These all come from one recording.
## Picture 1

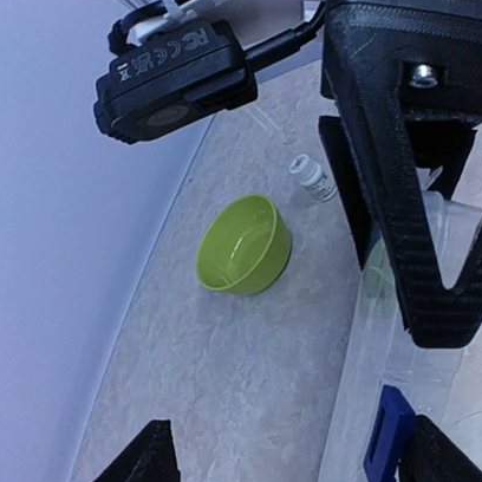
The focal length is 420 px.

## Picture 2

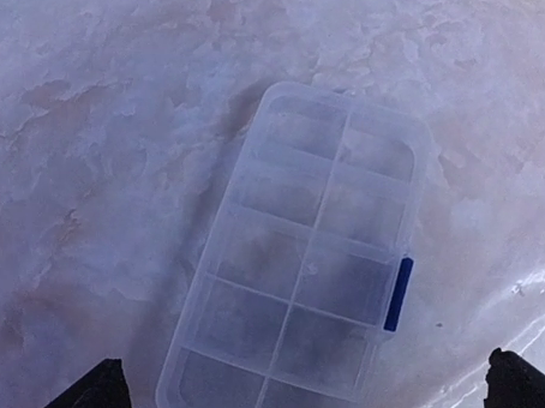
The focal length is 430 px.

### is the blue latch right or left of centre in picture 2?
right

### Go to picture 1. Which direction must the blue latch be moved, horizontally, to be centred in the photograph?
left

